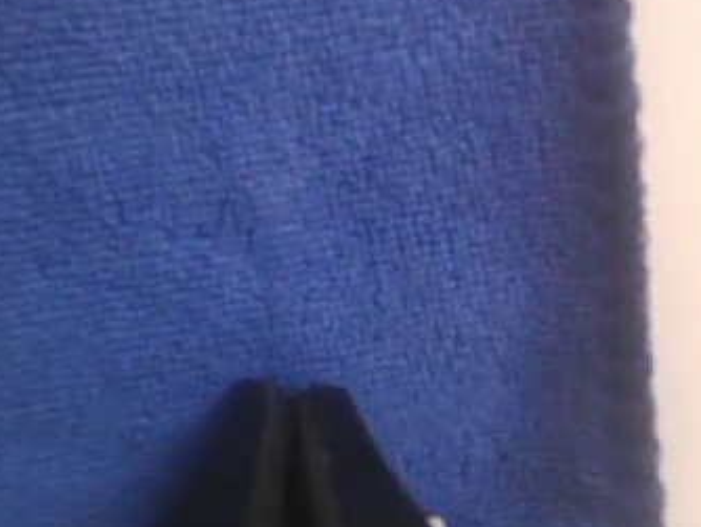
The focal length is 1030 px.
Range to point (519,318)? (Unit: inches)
4.8 in
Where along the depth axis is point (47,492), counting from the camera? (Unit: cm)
11.9 cm
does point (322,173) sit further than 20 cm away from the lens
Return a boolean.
false
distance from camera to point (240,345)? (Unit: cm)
11.6 cm
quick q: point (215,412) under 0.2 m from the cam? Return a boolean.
true
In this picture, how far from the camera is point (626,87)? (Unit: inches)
4.6 in
